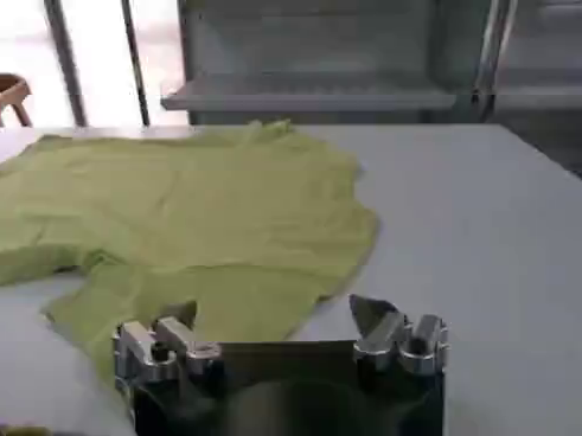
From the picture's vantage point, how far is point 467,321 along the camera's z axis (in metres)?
0.276

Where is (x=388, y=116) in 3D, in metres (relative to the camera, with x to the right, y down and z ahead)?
(0.371, -0.389, 1.543)

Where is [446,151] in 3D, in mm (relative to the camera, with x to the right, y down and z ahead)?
(224, -97, 584)

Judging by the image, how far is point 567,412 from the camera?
0.215m

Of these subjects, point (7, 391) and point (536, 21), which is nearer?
point (7, 391)

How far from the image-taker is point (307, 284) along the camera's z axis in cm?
30.7

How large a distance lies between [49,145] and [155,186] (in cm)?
29.4

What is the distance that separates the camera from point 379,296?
0.299m

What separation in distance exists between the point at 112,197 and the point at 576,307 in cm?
45.5

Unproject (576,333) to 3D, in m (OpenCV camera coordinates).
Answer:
(0.187, 0.076, 0.266)

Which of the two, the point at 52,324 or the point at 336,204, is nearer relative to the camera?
the point at 52,324

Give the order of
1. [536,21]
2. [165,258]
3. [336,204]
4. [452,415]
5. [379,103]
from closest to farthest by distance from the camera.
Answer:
[452,415] → [165,258] → [336,204] → [379,103] → [536,21]

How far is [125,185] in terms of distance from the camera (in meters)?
0.485

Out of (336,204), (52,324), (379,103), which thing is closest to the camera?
(52,324)

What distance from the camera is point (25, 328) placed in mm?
266

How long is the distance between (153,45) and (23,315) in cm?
173.7

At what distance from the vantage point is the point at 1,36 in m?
1.812

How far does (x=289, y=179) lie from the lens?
49.5cm

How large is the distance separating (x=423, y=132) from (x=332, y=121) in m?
0.940

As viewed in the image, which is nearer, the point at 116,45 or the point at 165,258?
the point at 165,258

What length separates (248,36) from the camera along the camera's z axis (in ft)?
4.872

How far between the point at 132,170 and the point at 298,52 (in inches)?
45.12

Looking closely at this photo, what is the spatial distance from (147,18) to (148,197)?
5.130 ft
